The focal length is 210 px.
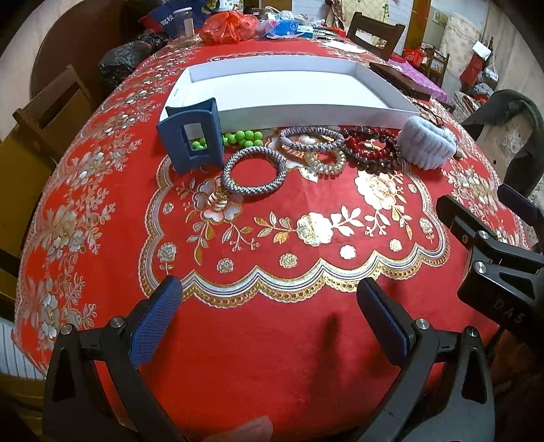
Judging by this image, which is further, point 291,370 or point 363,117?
point 363,117

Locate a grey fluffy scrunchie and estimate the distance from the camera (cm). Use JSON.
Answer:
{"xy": [427, 143], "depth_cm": 16.7}

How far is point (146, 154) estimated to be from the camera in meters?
0.208

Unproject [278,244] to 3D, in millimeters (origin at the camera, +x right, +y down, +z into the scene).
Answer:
(7, 16, 152)

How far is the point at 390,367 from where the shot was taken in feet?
0.337

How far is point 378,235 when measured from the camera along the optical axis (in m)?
0.155

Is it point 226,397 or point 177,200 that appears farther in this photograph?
point 177,200

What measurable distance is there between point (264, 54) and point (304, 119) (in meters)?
0.356

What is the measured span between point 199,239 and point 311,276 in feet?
0.287

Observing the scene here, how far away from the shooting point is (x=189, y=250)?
150 millimetres

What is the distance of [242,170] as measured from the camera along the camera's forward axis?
0.618 ft

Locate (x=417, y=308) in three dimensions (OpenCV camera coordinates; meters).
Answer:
(0.115, 0.066, 0.123)

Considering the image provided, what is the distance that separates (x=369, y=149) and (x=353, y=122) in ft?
0.144

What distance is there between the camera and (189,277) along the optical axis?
0.458ft

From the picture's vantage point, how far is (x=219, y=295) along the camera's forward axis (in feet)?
0.439

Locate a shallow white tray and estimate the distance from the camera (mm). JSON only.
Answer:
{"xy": [384, 90], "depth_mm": 268}

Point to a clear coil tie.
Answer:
[328,163]

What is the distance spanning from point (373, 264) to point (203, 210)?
0.141m

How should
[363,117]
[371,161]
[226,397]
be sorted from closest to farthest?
[226,397], [371,161], [363,117]

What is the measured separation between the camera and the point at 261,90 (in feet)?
0.895
